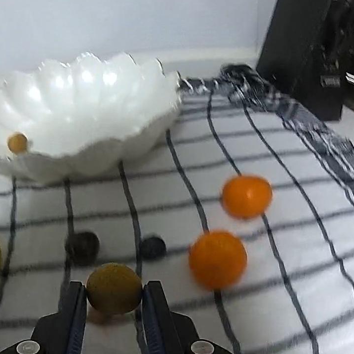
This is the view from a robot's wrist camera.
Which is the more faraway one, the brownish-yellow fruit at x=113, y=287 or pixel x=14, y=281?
pixel x=14, y=281
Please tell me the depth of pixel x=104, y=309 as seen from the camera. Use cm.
11
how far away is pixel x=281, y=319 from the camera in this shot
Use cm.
20
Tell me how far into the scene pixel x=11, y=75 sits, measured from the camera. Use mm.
399
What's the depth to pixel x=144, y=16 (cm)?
45
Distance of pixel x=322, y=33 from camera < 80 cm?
yes
